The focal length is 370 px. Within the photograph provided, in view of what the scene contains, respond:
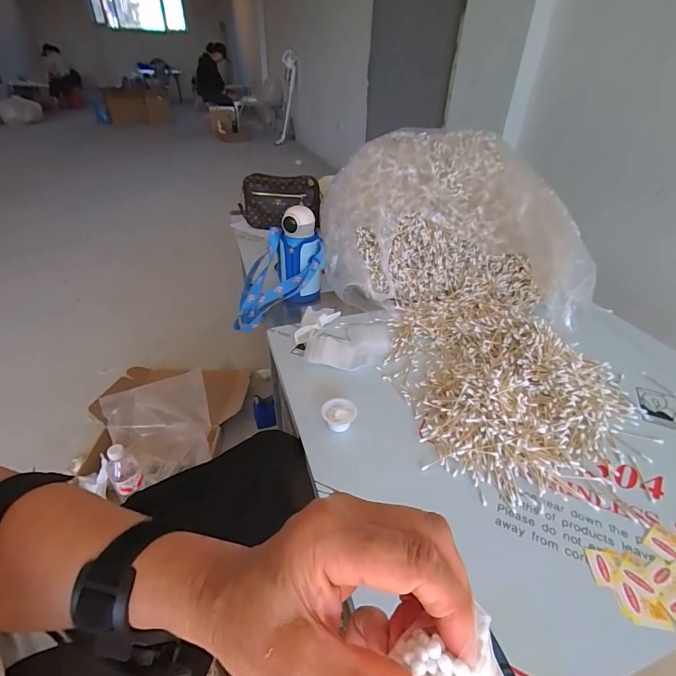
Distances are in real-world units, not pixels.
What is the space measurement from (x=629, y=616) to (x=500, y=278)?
2.070ft

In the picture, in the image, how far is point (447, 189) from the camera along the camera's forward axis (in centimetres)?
82.0

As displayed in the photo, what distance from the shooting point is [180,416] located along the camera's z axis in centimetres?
106.4

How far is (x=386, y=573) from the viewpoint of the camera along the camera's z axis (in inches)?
5.72

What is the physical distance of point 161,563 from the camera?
0.646ft

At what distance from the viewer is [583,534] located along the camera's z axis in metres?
0.46

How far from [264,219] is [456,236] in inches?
26.81

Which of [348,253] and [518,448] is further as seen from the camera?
[348,253]

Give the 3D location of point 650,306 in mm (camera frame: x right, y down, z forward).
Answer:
(1257, -129, 1501)

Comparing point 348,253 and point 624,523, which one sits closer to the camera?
point 624,523

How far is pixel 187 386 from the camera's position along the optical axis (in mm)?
1124

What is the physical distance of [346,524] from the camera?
155 millimetres

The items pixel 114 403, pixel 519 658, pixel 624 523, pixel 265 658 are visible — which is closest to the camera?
pixel 265 658

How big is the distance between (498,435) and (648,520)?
0.647 feet

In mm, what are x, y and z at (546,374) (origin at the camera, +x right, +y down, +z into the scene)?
(357, 63, 640)

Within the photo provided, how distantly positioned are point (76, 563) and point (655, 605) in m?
0.54

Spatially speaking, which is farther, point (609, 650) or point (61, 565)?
point (609, 650)

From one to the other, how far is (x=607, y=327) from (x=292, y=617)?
0.94m

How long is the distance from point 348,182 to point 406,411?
54.9 centimetres

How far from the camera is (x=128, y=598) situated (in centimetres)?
18.8

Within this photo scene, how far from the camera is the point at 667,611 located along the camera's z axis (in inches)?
15.53

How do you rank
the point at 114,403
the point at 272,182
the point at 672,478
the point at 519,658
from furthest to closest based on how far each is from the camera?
the point at 272,182
the point at 114,403
the point at 672,478
the point at 519,658

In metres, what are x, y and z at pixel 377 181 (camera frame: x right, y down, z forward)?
(0.086, -0.342, 0.817)
